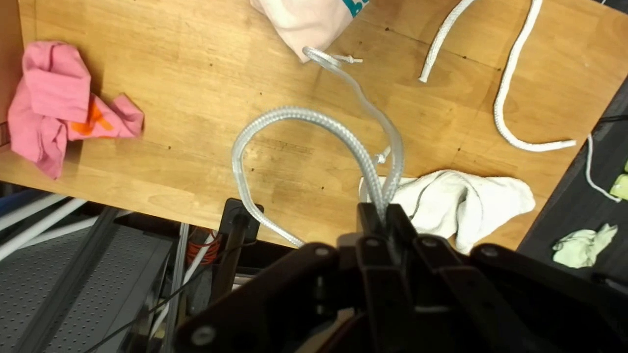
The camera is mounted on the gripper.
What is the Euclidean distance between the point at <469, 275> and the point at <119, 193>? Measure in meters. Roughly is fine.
About 0.71 m.
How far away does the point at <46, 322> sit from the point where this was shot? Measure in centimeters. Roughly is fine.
Around 96 cm.
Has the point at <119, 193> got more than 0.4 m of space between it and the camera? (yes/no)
Yes
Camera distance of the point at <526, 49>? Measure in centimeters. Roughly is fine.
Close to 62 cm.
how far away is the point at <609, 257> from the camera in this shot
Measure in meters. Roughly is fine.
Around 2.03 m.
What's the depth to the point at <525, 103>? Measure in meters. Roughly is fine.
Maybe 0.66 m.
